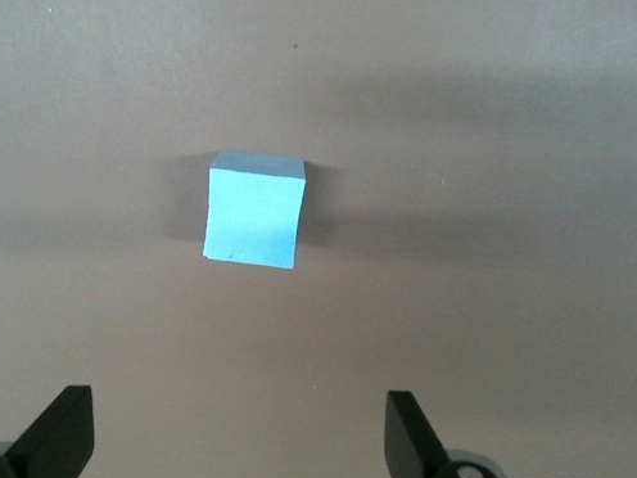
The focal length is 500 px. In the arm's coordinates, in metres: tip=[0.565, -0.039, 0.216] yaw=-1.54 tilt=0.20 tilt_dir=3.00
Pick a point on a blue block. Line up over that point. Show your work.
Blue block: at (257, 192)
Going straight down, the gripper lands at: (263, 258)
Gap right in the image: about -0.002 m
Gap up in the image: about 0.043 m
Image right, in the arm's axes = (cos(yaw), sin(yaw)) = (cos(-1.54), sin(-1.54)) = (0.031, -1.000)
Image up, in the arm's axes = (-sin(yaw), cos(yaw)) = (1.000, 0.031)
Move = gap right * image right + gap up * image up = -0.002 * (0.031, -1.000) + 0.043 * (1.000, 0.031) = (0.043, 0.003) m
Target = tip + move = (0.565, -0.039) + (0.043, 0.003) = (0.608, -0.036) m
Distance to move = sqrt(0.043^2 + 0.003^2) = 0.043 m
Lined up before moving (within 0.02 m)? 0.043 >= 0.02, so no
